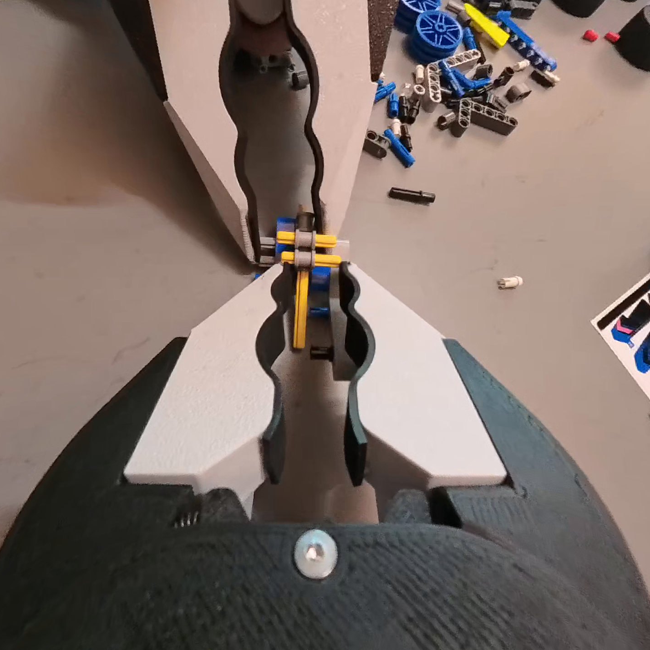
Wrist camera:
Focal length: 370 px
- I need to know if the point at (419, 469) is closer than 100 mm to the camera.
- Yes
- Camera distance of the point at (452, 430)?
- 73 mm
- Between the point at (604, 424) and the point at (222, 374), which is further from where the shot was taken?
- The point at (604, 424)
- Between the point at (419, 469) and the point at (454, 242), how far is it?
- 152 mm
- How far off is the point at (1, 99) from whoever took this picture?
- 151 mm
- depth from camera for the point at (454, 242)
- 192 mm
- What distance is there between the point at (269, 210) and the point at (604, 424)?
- 190 mm
